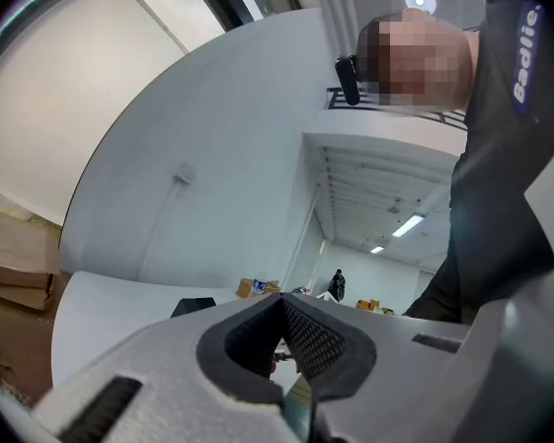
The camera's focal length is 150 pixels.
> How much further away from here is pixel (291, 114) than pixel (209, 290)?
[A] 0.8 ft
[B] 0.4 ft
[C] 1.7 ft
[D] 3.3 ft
[C]
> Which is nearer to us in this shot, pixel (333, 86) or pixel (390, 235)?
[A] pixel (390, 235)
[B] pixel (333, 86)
[B]
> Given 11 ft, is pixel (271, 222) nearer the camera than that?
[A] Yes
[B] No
[A]
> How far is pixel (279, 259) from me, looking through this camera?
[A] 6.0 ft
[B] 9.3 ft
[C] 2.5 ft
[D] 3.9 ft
[A]
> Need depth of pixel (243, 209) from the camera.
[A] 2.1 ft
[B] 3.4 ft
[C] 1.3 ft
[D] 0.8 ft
[B]
